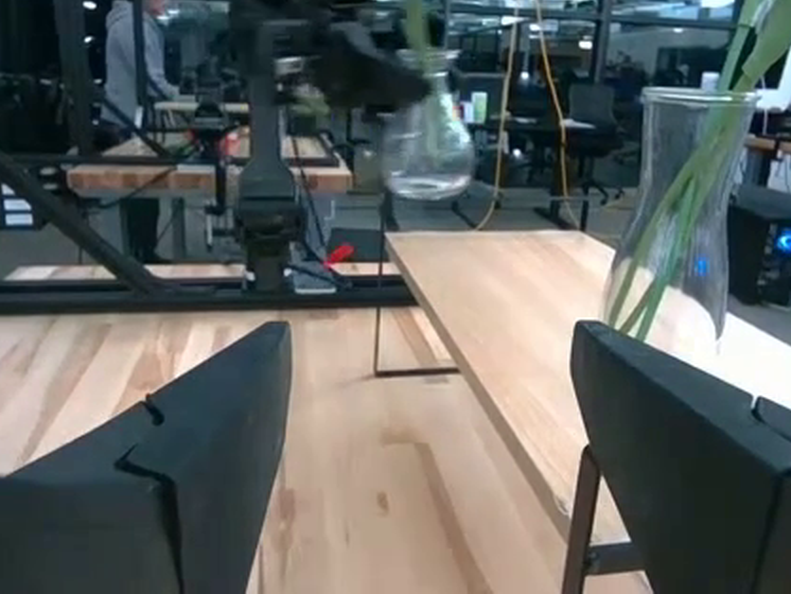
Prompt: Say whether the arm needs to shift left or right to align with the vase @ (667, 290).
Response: right

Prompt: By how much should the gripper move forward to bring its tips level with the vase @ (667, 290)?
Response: 145 millimetres

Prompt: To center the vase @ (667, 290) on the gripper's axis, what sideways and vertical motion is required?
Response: right: 109 millimetres; down: 54 millimetres

